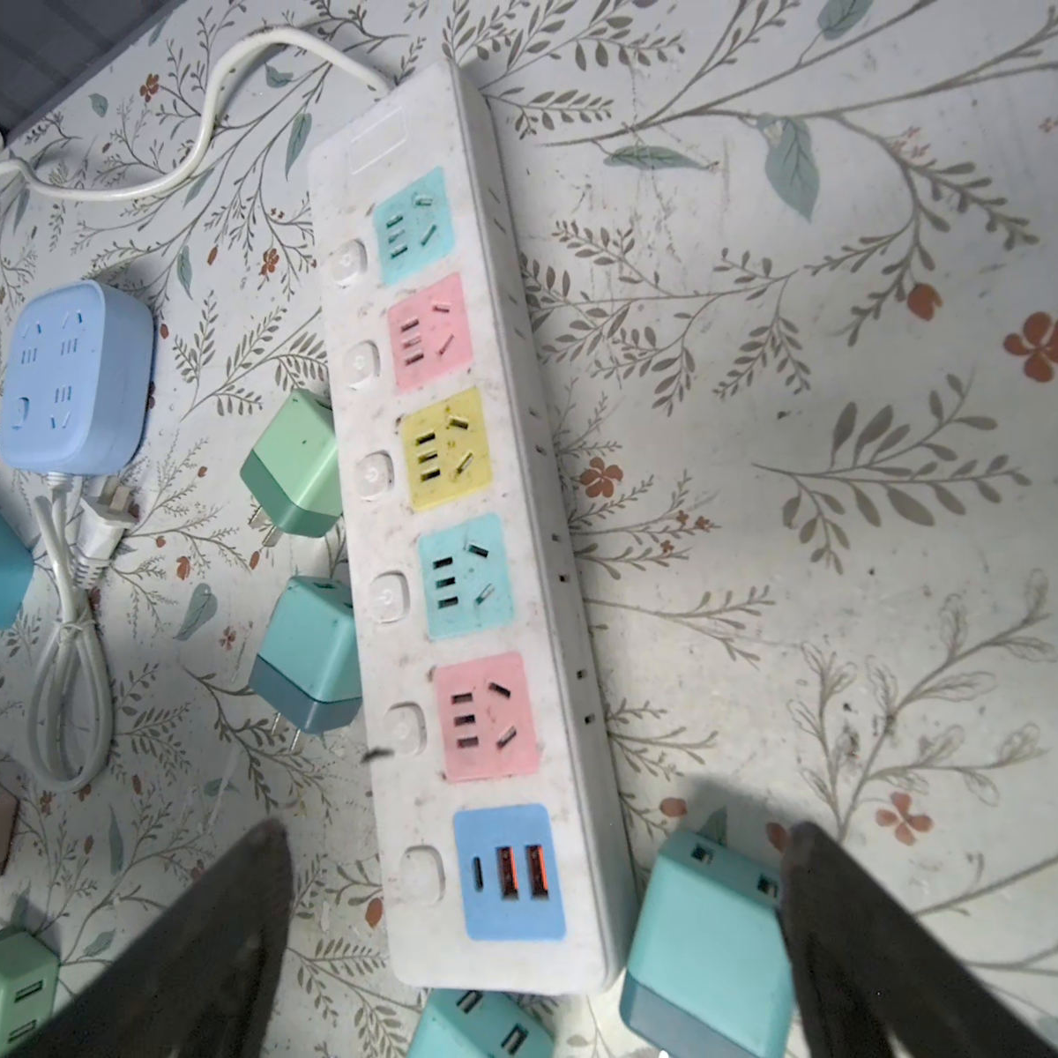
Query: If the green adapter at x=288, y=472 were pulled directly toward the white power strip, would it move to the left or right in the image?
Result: right
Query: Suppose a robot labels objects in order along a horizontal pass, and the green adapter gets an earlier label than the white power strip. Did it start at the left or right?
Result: left
